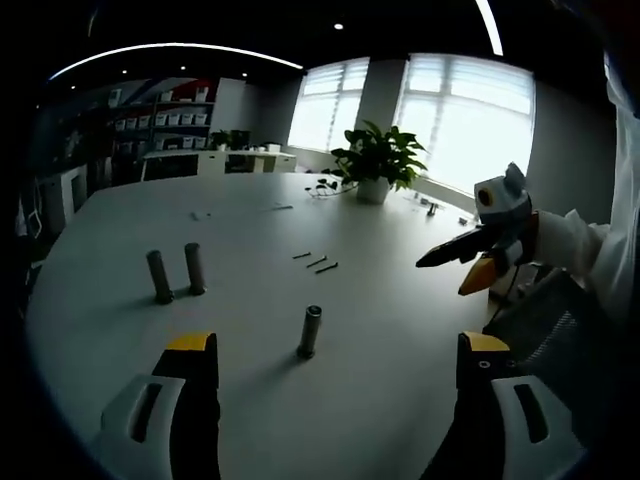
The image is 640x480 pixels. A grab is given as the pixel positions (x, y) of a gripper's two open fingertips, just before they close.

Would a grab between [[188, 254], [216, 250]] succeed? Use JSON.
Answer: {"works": false, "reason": "misses"}

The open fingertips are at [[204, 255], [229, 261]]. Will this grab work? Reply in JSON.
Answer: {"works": false, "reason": "misses"}

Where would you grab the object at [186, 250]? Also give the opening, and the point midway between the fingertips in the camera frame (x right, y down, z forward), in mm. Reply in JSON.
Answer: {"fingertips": [[179, 270], [210, 265]], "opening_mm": 43, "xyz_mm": [-170, 29, 219]}

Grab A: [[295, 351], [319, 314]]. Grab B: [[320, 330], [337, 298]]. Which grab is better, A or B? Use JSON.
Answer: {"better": "A", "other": "finger_hits_object"}

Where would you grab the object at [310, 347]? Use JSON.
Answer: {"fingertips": [[280, 329], [337, 333]]}

